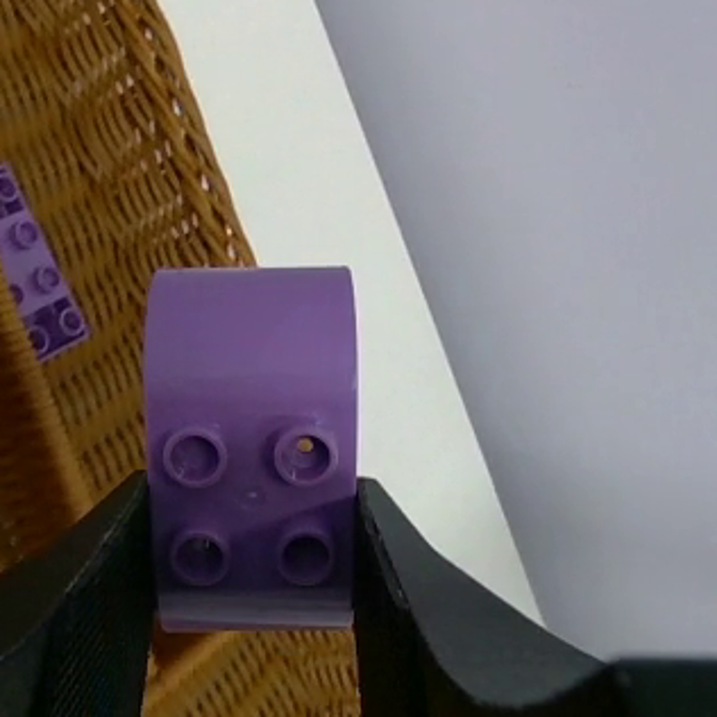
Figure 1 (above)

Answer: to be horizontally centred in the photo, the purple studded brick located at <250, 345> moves right.
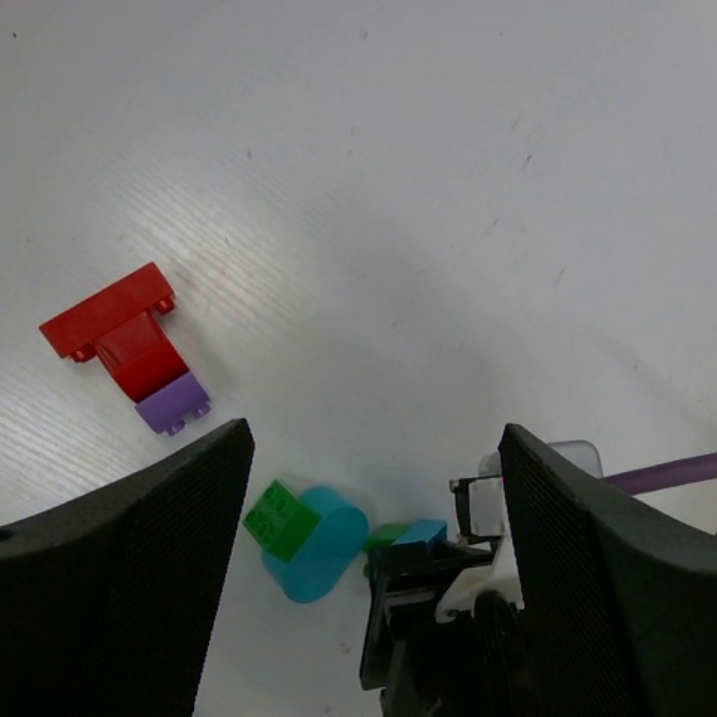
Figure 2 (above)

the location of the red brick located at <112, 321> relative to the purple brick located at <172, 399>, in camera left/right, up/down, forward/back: 3.2 centimeters to the left, 3.9 centimeters up and 0.4 centimeters forward
